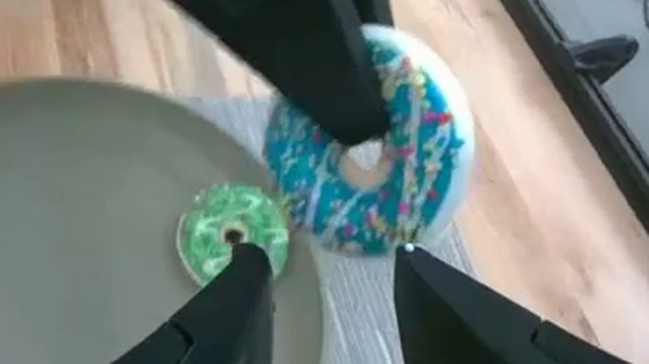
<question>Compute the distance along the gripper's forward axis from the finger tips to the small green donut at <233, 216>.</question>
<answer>0.141 meters from the fingertips.</answer>
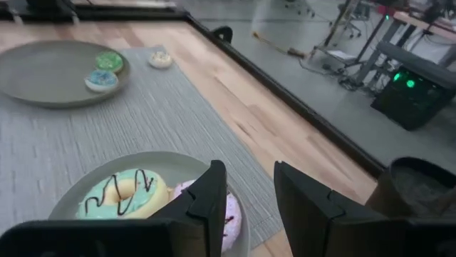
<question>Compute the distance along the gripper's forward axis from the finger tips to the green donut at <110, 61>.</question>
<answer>0.347 meters from the fingertips.</answer>
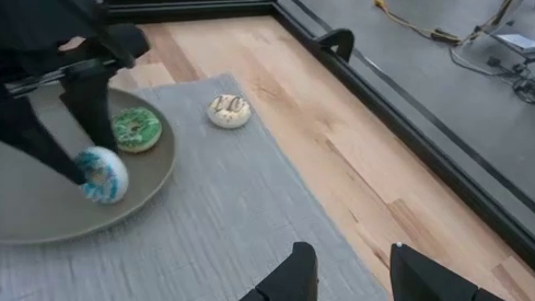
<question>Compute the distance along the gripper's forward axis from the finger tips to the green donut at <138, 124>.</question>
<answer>0.261 meters from the fingertips.</answer>
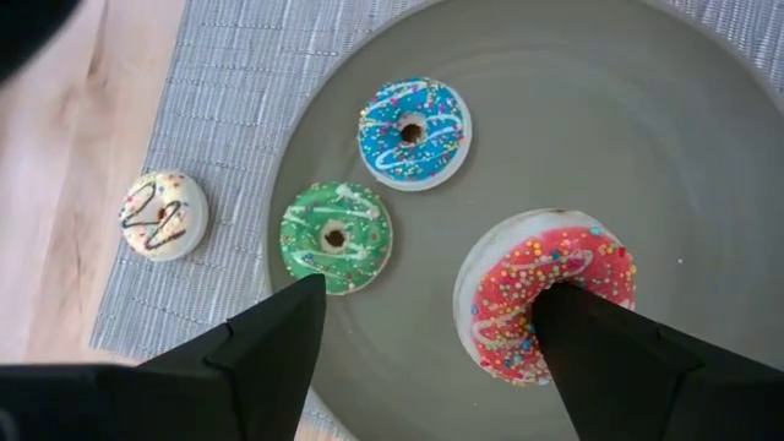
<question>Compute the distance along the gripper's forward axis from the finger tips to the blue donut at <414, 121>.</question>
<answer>0.081 meters from the fingertips.</answer>
